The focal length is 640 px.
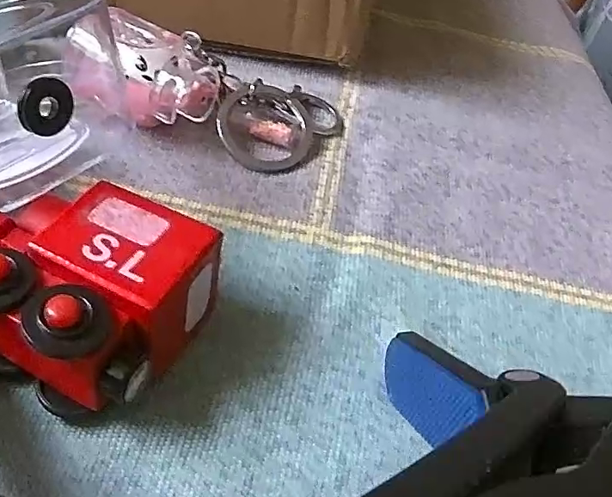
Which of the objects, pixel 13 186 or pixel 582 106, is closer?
pixel 13 186

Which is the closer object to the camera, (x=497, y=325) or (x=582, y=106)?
(x=497, y=325)

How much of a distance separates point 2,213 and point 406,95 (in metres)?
0.16

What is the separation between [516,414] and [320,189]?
12.3 cm

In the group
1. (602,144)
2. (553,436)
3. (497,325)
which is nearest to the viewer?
(553,436)

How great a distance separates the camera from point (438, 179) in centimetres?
21.1

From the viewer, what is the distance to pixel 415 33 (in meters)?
0.28

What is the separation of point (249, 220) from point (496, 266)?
7.6 cm

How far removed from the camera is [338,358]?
159 millimetres

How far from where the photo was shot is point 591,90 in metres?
0.27

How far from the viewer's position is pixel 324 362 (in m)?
0.16

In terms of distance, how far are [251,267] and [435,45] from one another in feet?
0.51

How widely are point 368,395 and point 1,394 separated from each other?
0.09 m

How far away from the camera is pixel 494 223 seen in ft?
0.66

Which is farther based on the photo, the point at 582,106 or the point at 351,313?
the point at 582,106

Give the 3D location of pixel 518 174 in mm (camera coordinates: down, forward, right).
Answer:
(-25, 219, 77)

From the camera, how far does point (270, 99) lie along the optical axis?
21.1cm

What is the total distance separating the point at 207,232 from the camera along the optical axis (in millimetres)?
141

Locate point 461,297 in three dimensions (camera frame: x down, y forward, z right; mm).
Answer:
(14, 178, 44)

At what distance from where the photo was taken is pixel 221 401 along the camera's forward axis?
14.5cm

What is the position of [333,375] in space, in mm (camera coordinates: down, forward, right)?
(31, 155, 7)

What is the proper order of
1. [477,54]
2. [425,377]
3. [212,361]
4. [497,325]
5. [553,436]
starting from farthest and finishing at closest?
1. [477,54]
2. [497,325]
3. [212,361]
4. [425,377]
5. [553,436]

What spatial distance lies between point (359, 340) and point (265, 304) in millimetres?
26
